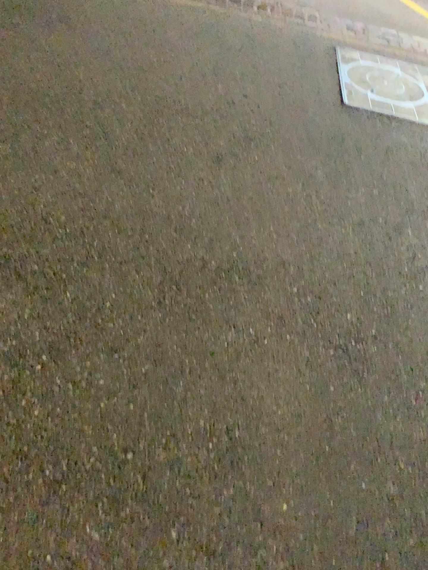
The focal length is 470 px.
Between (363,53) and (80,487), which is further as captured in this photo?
(363,53)

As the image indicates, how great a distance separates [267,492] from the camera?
1410 mm

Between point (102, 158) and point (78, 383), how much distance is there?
1.32m

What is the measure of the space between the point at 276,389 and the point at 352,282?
28.0 inches

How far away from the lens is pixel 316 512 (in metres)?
1.39

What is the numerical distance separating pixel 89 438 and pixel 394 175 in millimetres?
2327

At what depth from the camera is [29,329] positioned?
5.44ft

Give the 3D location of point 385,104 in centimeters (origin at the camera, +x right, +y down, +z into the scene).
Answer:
(128, -130, 350)

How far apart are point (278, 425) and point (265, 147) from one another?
1.78 m

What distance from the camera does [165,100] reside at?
9.82 ft

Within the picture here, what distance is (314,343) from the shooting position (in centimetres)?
185

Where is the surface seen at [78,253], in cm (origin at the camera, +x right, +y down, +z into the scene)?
(-56, -10, 194)

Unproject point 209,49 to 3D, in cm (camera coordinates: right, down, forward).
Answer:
(-3, -182, 373)

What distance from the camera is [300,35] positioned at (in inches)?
170

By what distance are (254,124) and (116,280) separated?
63.2 inches

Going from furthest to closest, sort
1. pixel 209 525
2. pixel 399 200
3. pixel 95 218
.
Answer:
pixel 399 200, pixel 95 218, pixel 209 525

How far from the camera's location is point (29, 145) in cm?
240

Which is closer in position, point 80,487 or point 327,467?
point 80,487

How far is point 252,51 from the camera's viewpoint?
3852 millimetres

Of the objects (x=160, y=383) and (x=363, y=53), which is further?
(x=363, y=53)

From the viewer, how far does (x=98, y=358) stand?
1.63 meters

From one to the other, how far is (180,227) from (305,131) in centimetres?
134

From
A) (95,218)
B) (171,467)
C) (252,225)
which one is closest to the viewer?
(171,467)
